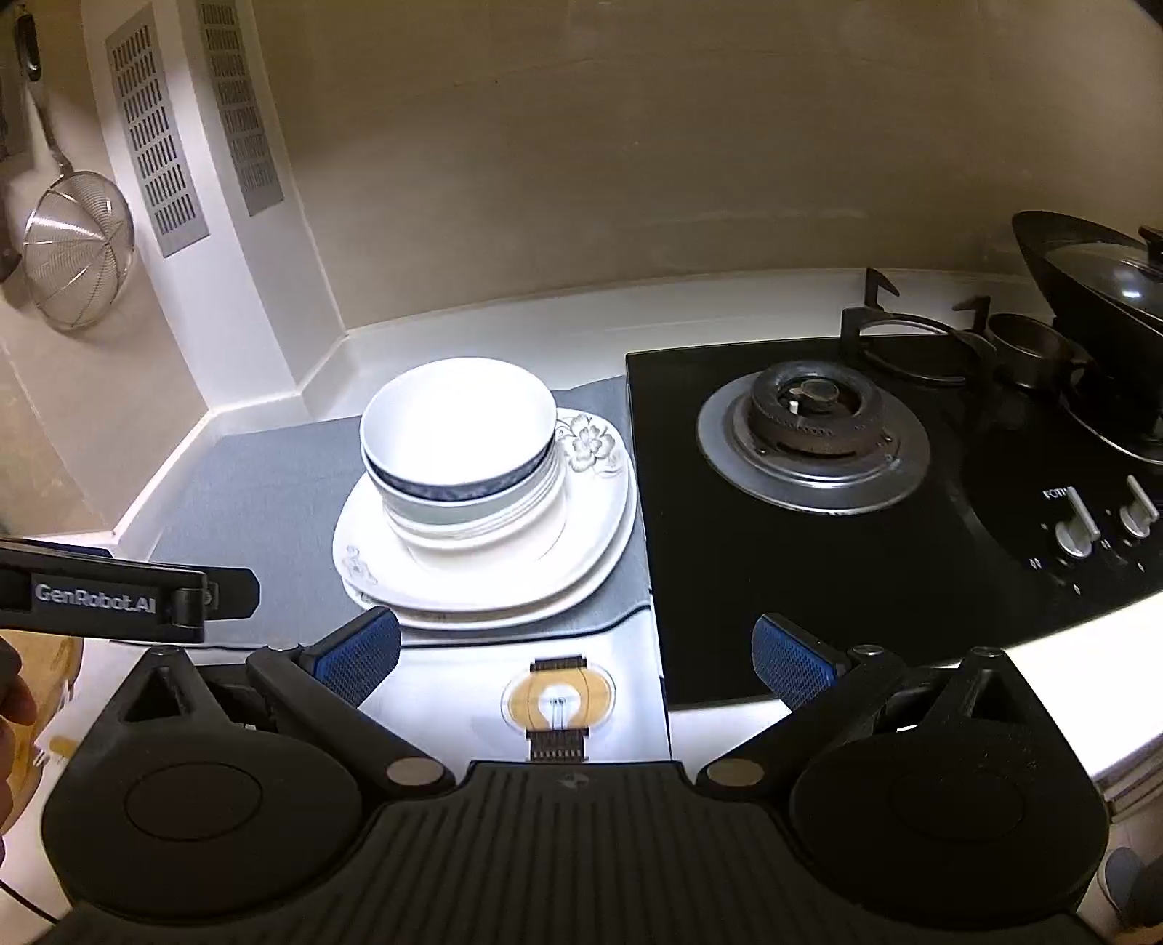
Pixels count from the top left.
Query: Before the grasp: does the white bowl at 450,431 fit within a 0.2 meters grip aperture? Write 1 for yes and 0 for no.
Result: 1
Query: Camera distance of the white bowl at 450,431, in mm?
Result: Approximately 311 millimeters.
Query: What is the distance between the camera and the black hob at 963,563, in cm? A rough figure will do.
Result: I'd say 31 centimeters.
